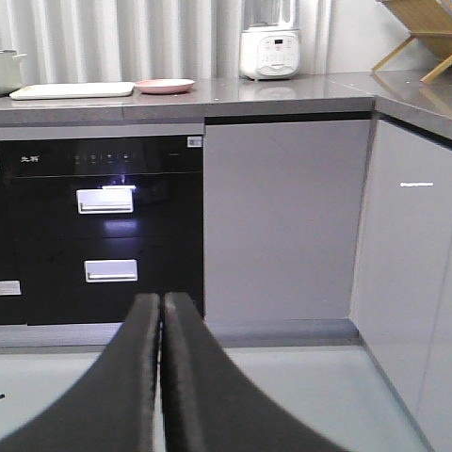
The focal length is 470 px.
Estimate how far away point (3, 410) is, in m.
1.35
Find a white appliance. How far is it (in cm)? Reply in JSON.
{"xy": [270, 46], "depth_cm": 160.0}
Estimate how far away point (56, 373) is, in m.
1.49
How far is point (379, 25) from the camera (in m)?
1.76
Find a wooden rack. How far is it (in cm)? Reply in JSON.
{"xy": [433, 23], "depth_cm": 146.1}
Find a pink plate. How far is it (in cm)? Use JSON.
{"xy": [185, 85], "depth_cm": 148.9}
